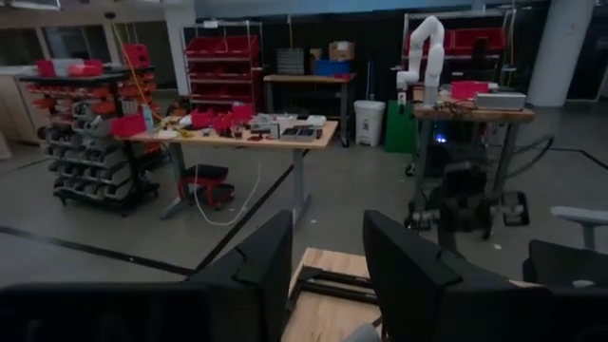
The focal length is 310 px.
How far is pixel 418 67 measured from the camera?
2.30 meters

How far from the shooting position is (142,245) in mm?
2563

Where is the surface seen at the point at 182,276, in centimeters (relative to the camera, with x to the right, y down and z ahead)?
(-88.7, 74.3, 220.7)

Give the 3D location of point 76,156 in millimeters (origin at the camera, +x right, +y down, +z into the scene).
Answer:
(-2231, -171, 2960)

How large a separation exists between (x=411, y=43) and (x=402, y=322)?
2.46 m

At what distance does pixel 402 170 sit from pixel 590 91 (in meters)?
4.80

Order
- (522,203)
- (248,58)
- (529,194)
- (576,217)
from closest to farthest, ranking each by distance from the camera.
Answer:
1. (522,203)
2. (576,217)
3. (529,194)
4. (248,58)

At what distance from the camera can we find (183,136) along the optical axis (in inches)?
103.55

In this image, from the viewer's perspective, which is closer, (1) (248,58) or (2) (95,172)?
(2) (95,172)

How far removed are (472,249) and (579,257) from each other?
993 mm

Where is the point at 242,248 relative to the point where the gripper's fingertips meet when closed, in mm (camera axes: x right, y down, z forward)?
(-25, -1, -35)

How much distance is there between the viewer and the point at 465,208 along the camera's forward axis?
505mm

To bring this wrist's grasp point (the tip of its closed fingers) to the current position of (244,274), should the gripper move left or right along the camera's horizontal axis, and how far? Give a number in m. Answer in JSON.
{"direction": "left", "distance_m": 0.023}

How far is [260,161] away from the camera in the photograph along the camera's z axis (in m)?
4.32

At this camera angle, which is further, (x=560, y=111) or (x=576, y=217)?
(x=560, y=111)

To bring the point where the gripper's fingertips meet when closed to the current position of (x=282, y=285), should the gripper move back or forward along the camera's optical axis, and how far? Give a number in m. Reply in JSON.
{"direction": "back", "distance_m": 0.027}

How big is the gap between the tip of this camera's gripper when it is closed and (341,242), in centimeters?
251.4

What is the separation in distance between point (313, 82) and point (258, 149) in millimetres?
1379

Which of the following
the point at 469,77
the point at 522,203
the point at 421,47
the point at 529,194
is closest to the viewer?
the point at 522,203

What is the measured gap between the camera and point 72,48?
5.04m

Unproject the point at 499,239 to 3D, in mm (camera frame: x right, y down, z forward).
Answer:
(1581, 540, 2495)

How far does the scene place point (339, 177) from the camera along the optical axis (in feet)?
12.51

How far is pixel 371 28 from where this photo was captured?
4.93m

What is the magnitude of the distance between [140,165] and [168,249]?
1.19 meters

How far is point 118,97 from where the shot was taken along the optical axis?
281.8cm

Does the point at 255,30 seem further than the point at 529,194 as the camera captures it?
Yes

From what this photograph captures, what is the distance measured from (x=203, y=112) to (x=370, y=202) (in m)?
1.89
